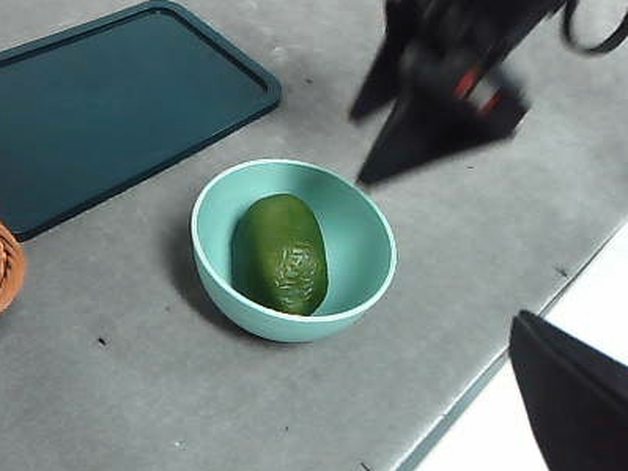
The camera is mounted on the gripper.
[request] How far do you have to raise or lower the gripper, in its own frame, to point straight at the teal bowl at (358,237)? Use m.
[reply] down by 0.128 m
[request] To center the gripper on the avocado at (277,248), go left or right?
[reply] right
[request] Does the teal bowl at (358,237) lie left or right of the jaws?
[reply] right
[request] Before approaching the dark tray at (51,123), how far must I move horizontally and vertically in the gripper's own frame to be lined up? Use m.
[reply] left by 0.144 m, down by 0.082 m
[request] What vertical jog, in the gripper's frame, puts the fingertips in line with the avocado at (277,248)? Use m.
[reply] down by 0.122 m
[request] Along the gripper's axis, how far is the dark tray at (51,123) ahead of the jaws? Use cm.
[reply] 38.6 cm
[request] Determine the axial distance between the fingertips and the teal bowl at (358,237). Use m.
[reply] 0.296 m
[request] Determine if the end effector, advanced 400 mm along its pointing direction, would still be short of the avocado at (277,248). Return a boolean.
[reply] false
